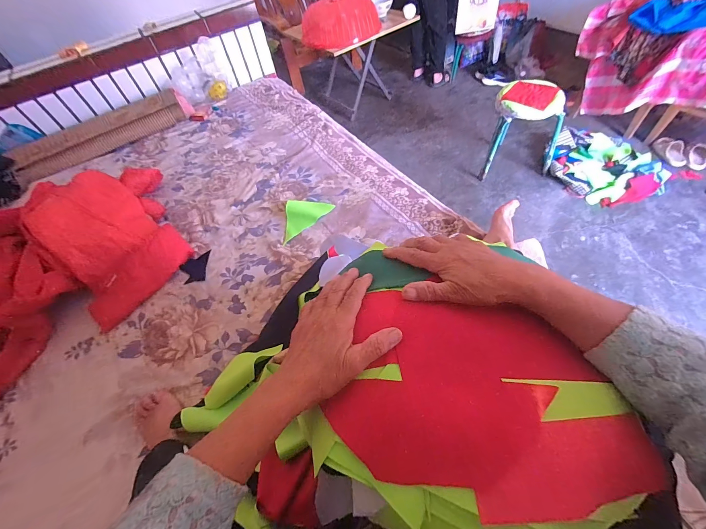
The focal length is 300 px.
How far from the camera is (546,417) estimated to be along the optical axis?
0.257 metres

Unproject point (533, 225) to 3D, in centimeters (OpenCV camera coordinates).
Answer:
(92.7, -20.1, 154.9)

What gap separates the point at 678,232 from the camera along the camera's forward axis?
1452 mm

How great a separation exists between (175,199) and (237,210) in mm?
221

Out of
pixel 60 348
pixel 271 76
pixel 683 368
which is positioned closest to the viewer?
pixel 683 368

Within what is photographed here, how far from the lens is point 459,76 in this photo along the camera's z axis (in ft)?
7.679

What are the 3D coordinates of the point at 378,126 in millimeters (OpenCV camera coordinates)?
(190, -1031, 2248)

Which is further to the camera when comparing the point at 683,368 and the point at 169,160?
the point at 169,160

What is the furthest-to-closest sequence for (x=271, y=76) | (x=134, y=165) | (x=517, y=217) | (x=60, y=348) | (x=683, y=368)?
(x=517, y=217), (x=271, y=76), (x=134, y=165), (x=60, y=348), (x=683, y=368)

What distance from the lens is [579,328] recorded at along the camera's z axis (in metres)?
0.276

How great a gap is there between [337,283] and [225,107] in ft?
4.157

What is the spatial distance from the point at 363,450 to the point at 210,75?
148.8 cm

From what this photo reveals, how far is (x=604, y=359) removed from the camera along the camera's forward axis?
0.277 metres

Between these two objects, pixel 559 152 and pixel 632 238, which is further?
pixel 559 152

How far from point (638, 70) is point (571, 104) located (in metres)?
0.541

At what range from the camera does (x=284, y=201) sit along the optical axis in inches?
36.80

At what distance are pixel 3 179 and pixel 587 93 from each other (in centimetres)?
289.1

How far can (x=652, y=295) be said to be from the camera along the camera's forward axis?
1304 mm

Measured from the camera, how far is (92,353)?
2.177 feet

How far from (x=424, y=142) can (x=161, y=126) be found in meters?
1.491

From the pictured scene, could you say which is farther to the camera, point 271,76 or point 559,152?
point 559,152

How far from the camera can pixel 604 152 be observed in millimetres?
1757

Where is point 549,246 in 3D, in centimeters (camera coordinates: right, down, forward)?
(96.4, -8.8, 148.2)
